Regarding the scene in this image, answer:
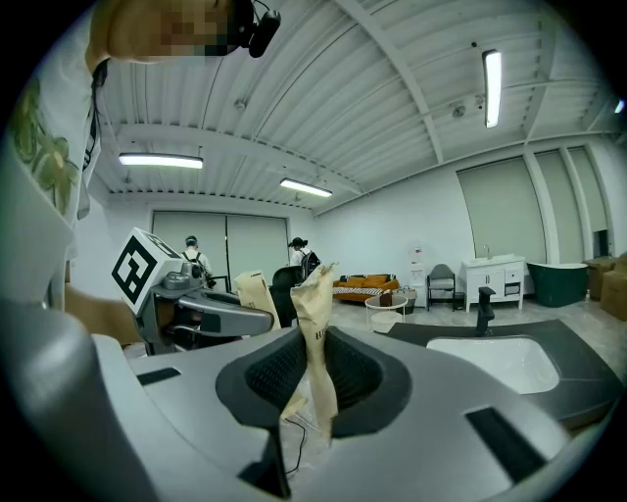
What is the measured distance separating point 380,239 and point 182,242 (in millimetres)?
5211

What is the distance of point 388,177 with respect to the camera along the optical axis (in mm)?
3281

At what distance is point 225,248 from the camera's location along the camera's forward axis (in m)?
3.713

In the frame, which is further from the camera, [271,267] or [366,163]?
[271,267]

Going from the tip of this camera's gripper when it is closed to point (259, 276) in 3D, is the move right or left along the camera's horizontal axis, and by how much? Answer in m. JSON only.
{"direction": "left", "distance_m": 0.062}

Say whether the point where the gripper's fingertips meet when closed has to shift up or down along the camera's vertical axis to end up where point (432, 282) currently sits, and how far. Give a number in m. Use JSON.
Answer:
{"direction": "down", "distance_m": 0.601}

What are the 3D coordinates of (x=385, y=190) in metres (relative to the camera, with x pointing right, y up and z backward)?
(1.882, 1.653, -3.557)

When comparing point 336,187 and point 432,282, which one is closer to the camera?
point 432,282

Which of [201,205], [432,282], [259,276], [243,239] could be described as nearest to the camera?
[259,276]

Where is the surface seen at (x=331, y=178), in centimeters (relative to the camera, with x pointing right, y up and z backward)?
(37.9, 166.6, -312.5)

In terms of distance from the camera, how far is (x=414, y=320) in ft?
7.361

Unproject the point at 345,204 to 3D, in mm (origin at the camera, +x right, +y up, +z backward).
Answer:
(967, 1531, -4509)

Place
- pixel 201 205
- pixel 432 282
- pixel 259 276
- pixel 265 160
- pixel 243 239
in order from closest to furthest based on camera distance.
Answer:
1. pixel 259 276
2. pixel 265 160
3. pixel 432 282
4. pixel 201 205
5. pixel 243 239

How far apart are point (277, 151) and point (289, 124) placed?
594 millimetres

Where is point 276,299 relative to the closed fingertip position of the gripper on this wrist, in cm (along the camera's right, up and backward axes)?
(-34.6, -38.1, -121.0)

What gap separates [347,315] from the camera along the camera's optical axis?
3.149 meters

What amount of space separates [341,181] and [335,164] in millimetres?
524

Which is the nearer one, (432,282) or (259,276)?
(259,276)

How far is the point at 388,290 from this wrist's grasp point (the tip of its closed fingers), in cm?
235.6

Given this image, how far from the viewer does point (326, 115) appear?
5.457 feet

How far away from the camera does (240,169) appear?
2601 millimetres

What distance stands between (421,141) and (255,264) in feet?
16.318

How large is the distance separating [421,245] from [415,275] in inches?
28.97

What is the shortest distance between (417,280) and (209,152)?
185.63 inches

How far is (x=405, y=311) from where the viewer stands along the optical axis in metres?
2.578

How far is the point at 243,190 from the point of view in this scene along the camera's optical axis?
3.453 m

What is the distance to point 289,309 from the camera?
1.439m
